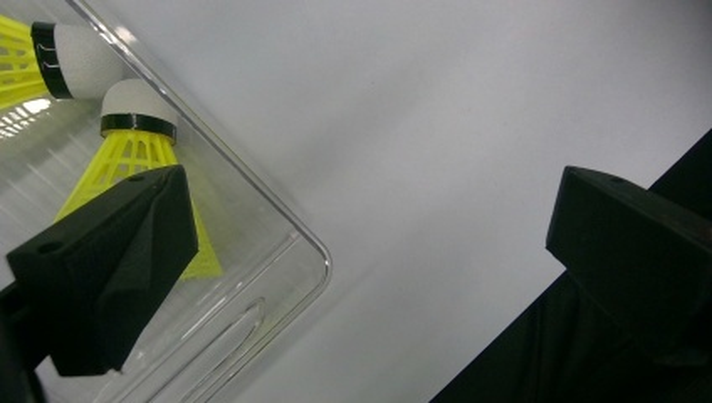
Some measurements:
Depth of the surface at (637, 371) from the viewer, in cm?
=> 31.1
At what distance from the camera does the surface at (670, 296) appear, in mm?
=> 63
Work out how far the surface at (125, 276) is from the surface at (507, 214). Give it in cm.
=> 19.5
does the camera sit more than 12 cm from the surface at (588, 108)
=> Yes
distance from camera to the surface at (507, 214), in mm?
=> 210
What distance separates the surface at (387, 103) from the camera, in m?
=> 0.184
